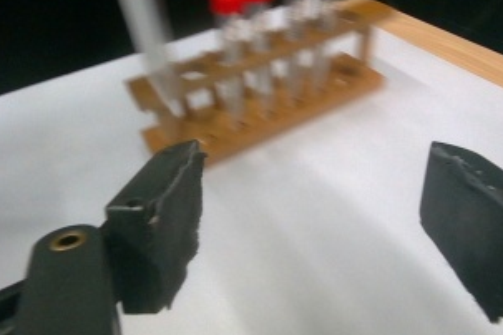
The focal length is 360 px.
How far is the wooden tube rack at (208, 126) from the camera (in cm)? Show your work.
Real span ≈ 22.9 cm
Edges: (143, 132), (367, 47)
Span in pixels = √((367 - 143)² + (132 - 47)²) = 240 px
Depth = focal length × real span / span in pixels = 360 × 22.9 / 240 = 34.4 cm
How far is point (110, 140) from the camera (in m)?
0.346
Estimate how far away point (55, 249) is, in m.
0.065
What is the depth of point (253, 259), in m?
0.246
